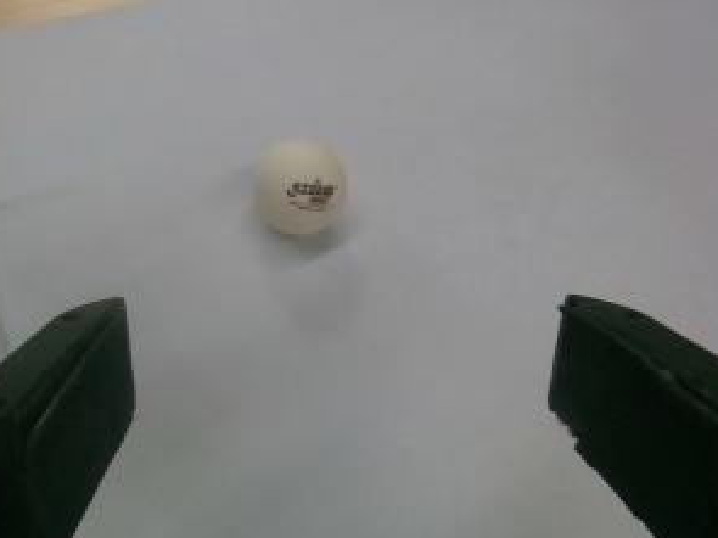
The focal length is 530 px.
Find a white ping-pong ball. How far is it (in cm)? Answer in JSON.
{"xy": [303, 176], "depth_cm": 20.5}
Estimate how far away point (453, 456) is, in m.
0.189
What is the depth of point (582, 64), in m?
0.337
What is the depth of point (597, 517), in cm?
18.4
